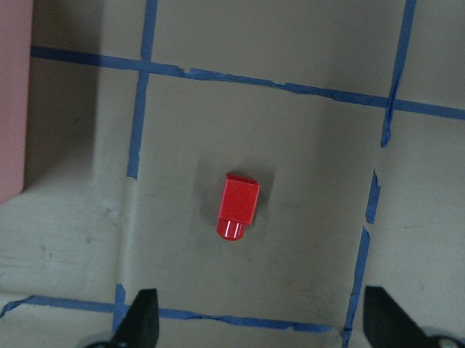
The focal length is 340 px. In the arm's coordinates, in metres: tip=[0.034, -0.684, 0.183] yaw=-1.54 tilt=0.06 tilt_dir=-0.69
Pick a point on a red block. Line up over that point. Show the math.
Red block: at (237, 206)
Going straight down, the gripper lands at: (241, 227)
Gap right in the picture ≈ -0.002 m
Gap up in the picture ≈ 0.020 m
Picture right, in the arm's axes = (cos(yaw), sin(yaw)) = (cos(-1.54), sin(-1.54)) = (0.031, -1.000)
Picture up, in the arm's axes = (-sin(yaw), cos(yaw)) = (1.000, 0.031)
Move = gap right × picture right + gap up × picture up = -0.002 × (0.031, -1.000) + 0.020 × (1.000, 0.031) = (0.020, 0.003) m
Goal = tip + move = (0.034, -0.684) + (0.020, 0.003) = (0.054, -0.681) m
Length of the move = √(0.020² + 0.003²) = 0.02022 m
Lined up before moving (within 0.02 m)? 0.02022 ≥ 0.02, so no
